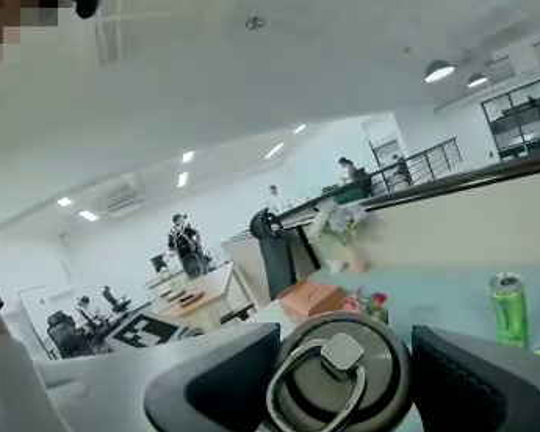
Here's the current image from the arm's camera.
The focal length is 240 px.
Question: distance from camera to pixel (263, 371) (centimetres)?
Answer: Roughly 9.8 cm from the viewpoint.

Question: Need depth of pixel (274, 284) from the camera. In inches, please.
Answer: 52.5 in from the camera.

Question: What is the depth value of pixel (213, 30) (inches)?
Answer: That's 95.1 in.

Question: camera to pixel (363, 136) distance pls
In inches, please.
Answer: Roughly 187.6 in.

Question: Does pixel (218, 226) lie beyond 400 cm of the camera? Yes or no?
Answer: Yes

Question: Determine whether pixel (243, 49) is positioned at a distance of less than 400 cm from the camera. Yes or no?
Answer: Yes

